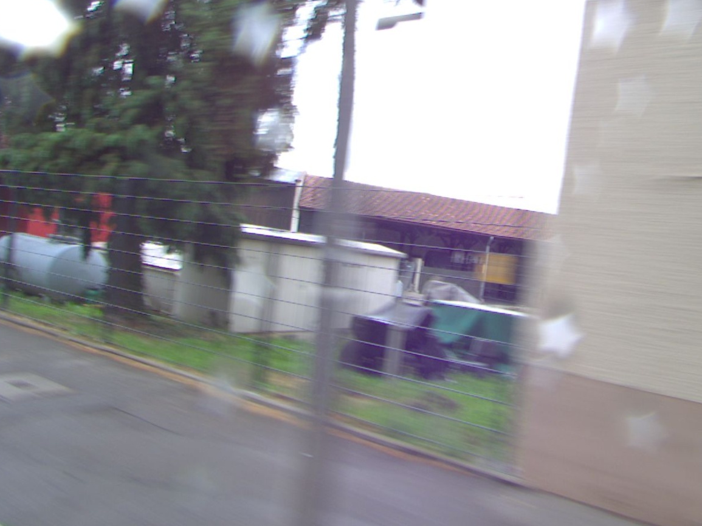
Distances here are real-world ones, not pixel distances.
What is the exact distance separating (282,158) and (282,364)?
2.70m

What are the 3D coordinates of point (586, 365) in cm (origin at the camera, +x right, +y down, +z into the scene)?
(151, 64, 366)

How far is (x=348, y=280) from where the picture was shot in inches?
103

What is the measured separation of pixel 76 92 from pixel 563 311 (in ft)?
26.1

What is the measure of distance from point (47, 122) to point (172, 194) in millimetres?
2492

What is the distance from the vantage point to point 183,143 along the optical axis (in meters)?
9.04

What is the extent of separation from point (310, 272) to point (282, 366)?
5096mm

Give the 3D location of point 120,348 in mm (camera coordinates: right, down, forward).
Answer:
(-2551, 935, 7191)

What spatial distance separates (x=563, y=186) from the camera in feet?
12.6

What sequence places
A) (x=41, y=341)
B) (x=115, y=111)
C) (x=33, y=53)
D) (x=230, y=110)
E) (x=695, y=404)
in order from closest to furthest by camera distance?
(x=695, y=404) → (x=230, y=110) → (x=41, y=341) → (x=115, y=111) → (x=33, y=53)

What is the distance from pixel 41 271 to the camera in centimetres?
1339

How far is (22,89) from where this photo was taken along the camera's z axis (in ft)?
31.3

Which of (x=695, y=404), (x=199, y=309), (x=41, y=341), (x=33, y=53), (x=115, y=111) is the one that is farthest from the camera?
(x=199, y=309)

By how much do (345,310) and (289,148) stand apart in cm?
591

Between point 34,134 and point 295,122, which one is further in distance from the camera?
point 34,134

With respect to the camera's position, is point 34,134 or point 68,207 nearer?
point 68,207

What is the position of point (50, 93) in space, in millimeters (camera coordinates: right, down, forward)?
(-4326, -2373, 9643)

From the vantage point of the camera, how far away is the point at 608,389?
3563 mm

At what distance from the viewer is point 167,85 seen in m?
8.90

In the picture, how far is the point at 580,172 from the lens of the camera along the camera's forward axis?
12.4ft

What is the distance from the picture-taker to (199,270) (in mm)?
11124

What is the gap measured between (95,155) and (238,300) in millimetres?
4105

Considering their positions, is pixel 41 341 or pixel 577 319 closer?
pixel 577 319
